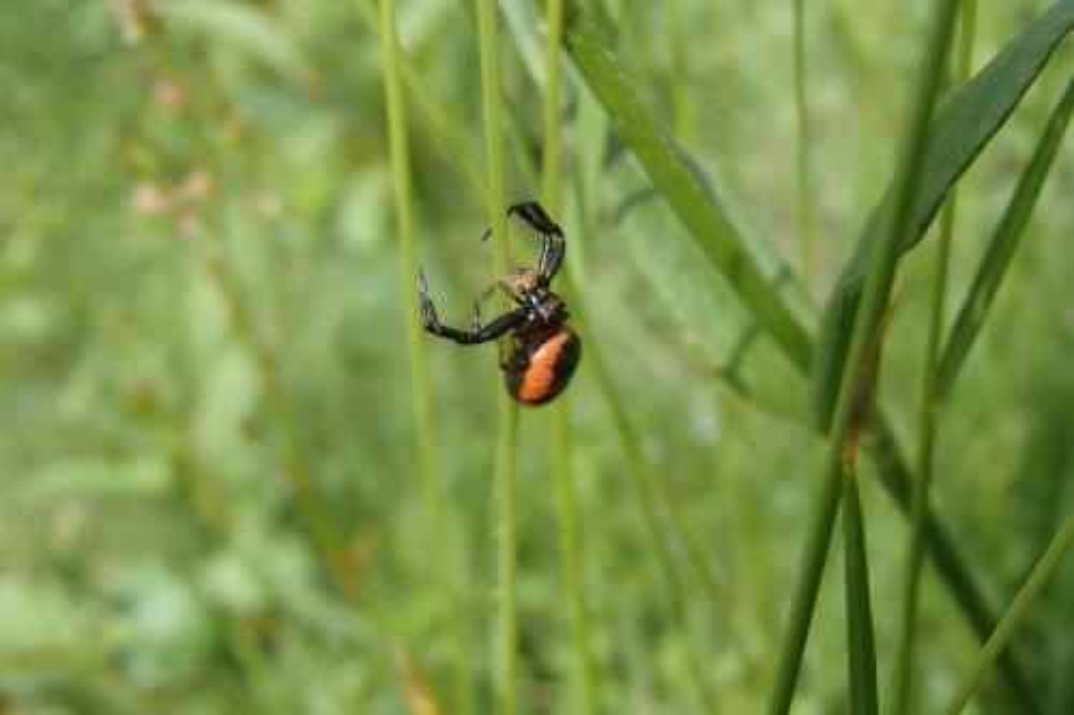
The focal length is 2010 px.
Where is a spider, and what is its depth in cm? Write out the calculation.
Pixel: (527, 320)
Endpoints: (518, 205), (527, 404)
Apparent size = √((527 − 518)² + (404 − 205)²) = 199 px
Real size ≈ 1.1 cm
Distance from the camera = focal length × real size ÷ apparent size = 2010 × 1.1 ÷ 199 = 11.1 cm
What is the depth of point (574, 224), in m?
0.101
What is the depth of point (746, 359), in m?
0.097
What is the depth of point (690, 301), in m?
0.098
